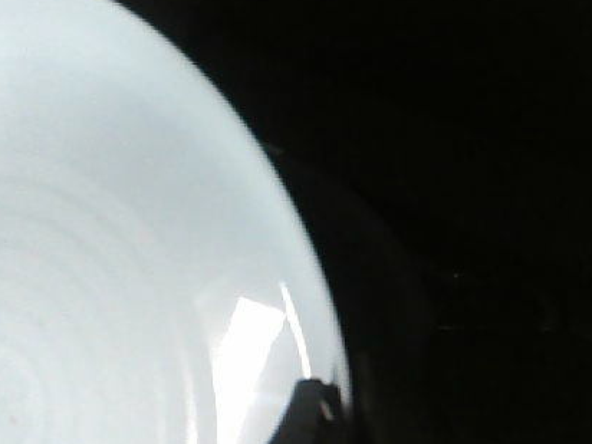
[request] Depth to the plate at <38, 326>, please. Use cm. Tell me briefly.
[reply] Measured from the camera, the plate at <38, 326> is 15.1 centimeters away.
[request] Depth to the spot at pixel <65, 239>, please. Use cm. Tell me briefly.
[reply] Measured from the camera, the spot at pixel <65, 239> is 15.1 centimeters away.
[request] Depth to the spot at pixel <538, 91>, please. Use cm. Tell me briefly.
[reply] Measured from the camera, the spot at pixel <538, 91> is 19.2 centimeters away.
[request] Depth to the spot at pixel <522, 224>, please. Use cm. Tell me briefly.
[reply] Measured from the camera, the spot at pixel <522, 224> is 18.9 centimeters away.
